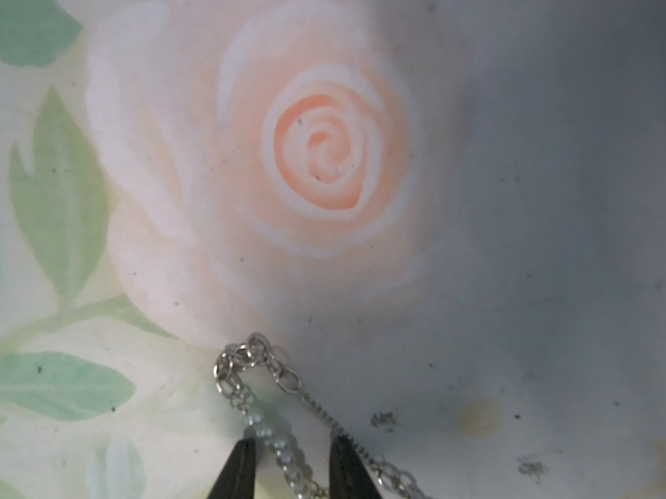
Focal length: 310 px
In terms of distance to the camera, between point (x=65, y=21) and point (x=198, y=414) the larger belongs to point (x=198, y=414).
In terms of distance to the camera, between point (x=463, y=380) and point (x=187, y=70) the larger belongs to point (x=463, y=380).
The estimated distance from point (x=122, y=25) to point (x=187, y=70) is 16 mm.
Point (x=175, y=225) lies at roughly 75 mm from the camera.
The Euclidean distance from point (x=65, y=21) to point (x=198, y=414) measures 97 mm.
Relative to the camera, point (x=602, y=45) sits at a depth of 78 mm.
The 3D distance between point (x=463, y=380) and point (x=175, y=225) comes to 87 mm.
